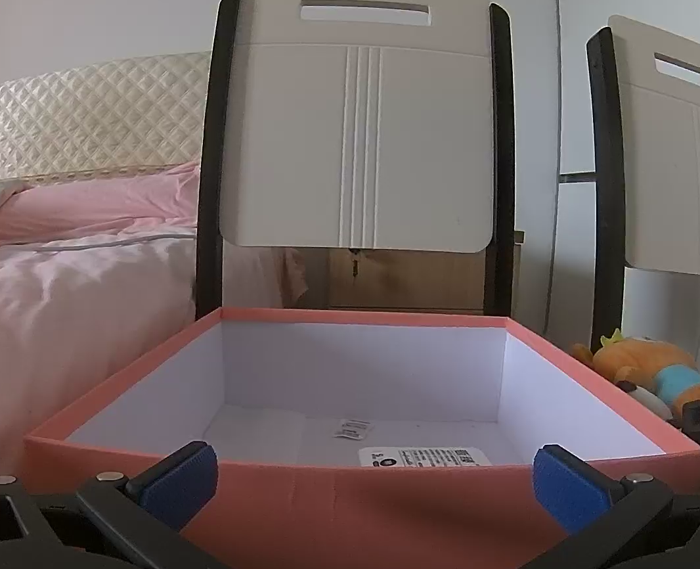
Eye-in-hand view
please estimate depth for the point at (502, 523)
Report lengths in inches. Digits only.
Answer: 6.7
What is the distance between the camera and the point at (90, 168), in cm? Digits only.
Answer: 122.7
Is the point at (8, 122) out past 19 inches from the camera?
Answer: Yep
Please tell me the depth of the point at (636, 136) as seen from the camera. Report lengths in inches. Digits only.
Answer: 20.0
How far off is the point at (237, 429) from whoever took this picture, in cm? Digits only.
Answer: 45.4
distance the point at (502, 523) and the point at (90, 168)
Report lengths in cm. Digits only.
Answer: 139.1
